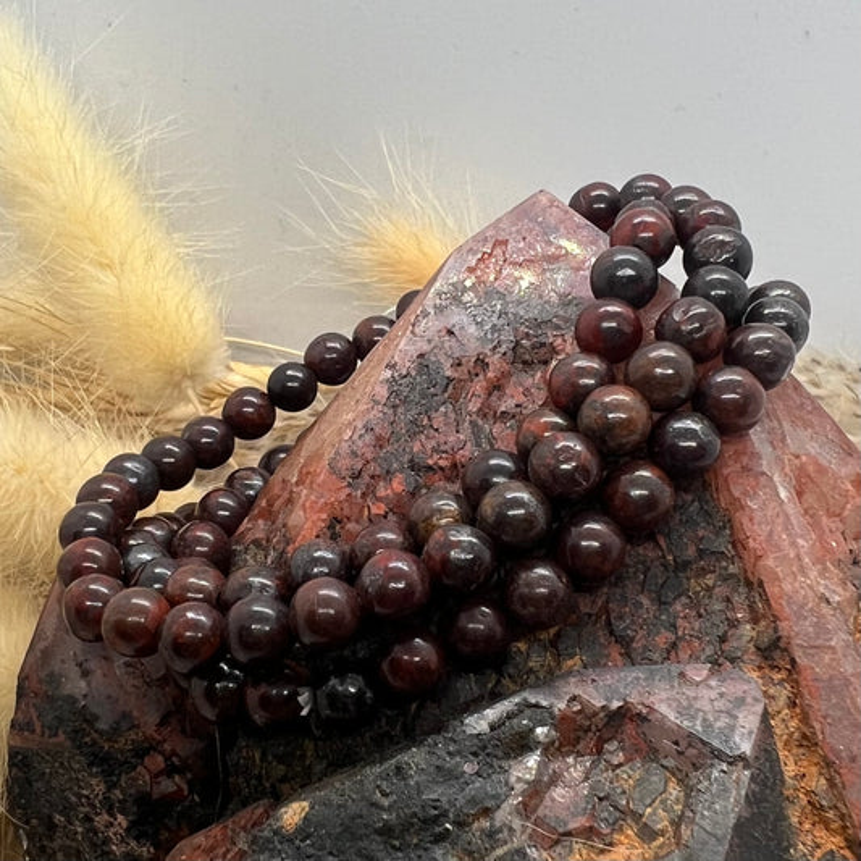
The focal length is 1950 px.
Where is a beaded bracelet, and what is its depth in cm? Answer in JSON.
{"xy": [445, 537], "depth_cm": 16.3}
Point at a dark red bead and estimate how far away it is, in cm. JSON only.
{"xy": [514, 514], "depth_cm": 16.3}
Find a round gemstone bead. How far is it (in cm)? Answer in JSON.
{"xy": [638, 496], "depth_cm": 16.4}
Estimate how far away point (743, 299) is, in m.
0.17
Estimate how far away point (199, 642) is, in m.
0.17
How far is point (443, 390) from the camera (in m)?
0.18
